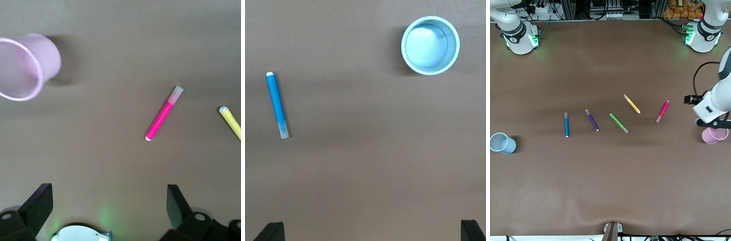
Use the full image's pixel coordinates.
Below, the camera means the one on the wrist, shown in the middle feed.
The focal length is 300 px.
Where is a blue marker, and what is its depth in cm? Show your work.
Position in the image: (277, 104)
Edges: (269, 72), (285, 138)
Apparent size = √((285 - 269)² + (138 - 72)²) = 68 px
Physical size ≈ 13.3 cm
Depth = focal length · physical size / apparent size = 300 · 13.3 / 68 = 58.7 cm
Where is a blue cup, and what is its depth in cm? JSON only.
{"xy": [429, 45], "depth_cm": 55.1}
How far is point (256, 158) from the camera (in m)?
0.620
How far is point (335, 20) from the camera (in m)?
0.548
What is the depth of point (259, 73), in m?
0.575
